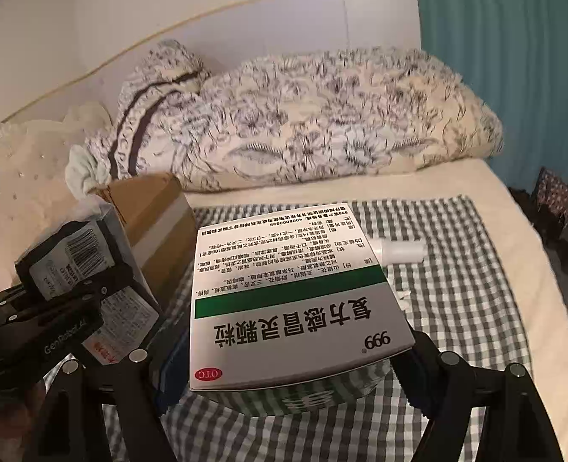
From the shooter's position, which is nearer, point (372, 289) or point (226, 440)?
point (372, 289)

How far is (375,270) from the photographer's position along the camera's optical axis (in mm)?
94

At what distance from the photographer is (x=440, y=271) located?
320 millimetres

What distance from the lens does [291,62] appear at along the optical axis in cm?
66.6

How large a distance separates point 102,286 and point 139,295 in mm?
40

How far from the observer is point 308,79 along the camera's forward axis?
65.6 centimetres

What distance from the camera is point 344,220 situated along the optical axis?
0.116 m

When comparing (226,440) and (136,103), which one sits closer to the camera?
(226,440)

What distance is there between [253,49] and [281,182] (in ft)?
2.955

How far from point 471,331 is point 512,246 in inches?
7.56

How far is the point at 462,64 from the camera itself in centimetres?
82.5

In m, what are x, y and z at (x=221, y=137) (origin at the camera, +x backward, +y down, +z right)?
(-0.563, -0.214, -0.144)

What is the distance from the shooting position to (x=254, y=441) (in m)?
0.210

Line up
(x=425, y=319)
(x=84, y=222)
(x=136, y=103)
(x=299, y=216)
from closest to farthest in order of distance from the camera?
(x=299, y=216) → (x=84, y=222) → (x=425, y=319) → (x=136, y=103)

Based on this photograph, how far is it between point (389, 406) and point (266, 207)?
0.420m

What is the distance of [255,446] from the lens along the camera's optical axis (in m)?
0.205

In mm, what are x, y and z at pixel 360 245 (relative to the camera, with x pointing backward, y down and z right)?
(-104, 6, 31)

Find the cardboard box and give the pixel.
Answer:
[156,212]
